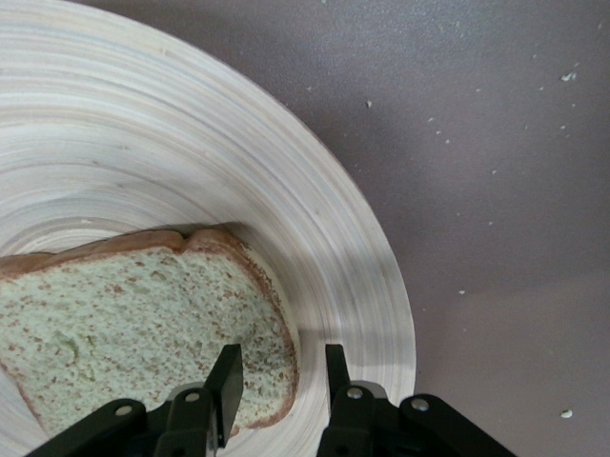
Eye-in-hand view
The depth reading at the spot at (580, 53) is 0.155 m.
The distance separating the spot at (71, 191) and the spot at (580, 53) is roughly 0.228 m.
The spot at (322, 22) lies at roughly 0.153 m from the camera.
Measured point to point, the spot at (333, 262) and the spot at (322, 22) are 0.100 m apart.
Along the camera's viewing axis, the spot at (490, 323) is 0.202 m out.
